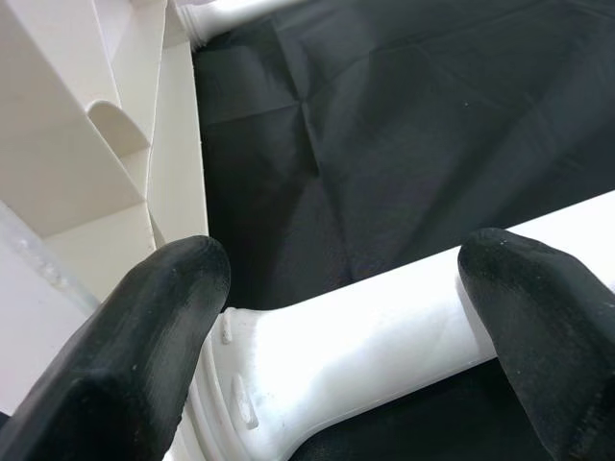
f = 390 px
Q: Give a pixel on a white leg, and its distance along the optical axis in meters. It may not be in the frame, in which case answer NOT_FOUND.
A: 385,335, 0.11 meters
Q: Estimate the distance between the camera and the spot at pixel 384,252. (in meters) A rough figure will do.
A: The estimated depth of the spot at pixel 384,252 from the camera is 0.17 meters.
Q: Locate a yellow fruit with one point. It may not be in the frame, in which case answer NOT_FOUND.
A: NOT_FOUND
